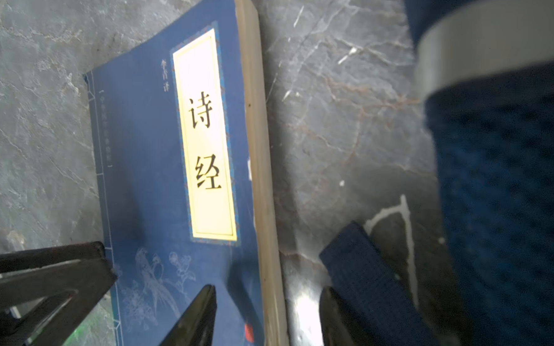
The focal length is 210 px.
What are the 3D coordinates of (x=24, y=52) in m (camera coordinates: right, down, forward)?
(-0.231, -0.104, 0.183)

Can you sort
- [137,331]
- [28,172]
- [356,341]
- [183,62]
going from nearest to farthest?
1. [356,341]
2. [183,62]
3. [137,331]
4. [28,172]

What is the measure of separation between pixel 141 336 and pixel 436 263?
17.9 cm

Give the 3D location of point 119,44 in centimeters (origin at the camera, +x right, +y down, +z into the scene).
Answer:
(-11.0, -8.4, 14.3)

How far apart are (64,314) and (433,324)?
0.174 meters

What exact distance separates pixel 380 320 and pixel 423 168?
5.9cm

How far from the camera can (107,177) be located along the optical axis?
148mm

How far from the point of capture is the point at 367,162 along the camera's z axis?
0.311 feet

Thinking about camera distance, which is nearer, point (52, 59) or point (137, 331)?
point (137, 331)

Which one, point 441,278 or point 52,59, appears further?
point 52,59

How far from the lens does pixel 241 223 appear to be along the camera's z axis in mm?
101

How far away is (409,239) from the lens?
0.298 feet

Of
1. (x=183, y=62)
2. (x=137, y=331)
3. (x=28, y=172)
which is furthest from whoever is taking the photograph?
(x=28, y=172)

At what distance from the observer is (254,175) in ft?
0.324

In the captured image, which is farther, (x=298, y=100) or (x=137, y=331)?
(x=137, y=331)

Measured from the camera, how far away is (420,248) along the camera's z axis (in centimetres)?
9.0

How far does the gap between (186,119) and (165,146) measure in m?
0.022

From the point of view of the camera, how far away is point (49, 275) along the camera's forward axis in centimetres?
9.0

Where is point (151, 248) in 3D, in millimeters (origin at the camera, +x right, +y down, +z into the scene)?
(-81, 46, 132)

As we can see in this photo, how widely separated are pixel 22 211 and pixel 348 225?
0.299m

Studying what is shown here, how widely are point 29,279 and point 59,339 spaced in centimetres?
4.0

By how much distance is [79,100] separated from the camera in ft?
0.522

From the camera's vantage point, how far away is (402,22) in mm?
88
